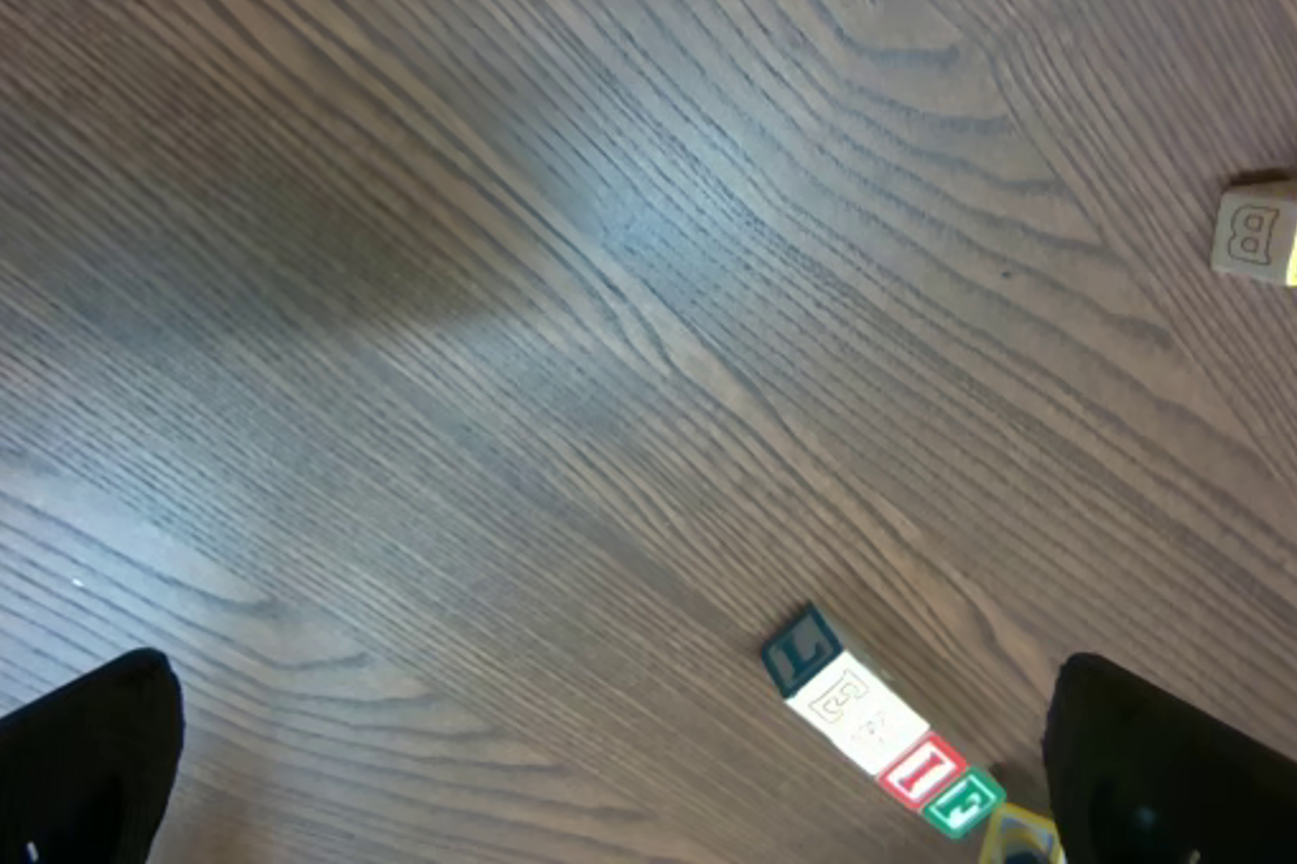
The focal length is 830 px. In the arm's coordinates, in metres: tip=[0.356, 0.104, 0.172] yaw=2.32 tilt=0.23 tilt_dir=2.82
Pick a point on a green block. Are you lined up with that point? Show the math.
Green block: pixel (974, 796)
Where the gripper would land: (486, 323)
Offset right in the image: about 0.190 m
Offset up in the image: about -0.199 m
Image right, in the arm's axes = (cos(yaw), sin(yaw)) = (cos(2.32), sin(2.32)) = (-0.681, 0.732)
Image up, in the arm's axes = (-sin(yaw), cos(yaw)) = (-0.732, -0.681)
Move = offset right * image right + offset up * image up = 0.190 * (-0.681, 0.732) + (-0.199) * (-0.732, -0.681) = (0.016, 0.275) m
New position = tip + move = (0.356, 0.104) + (0.016, 0.275) = (0.372, 0.379) m
Distance to move = sqrt(0.016^2 + 0.275^2) = 0.275 m
Lined up (within 0.02 m)? 0.275 >= 0.02, so no
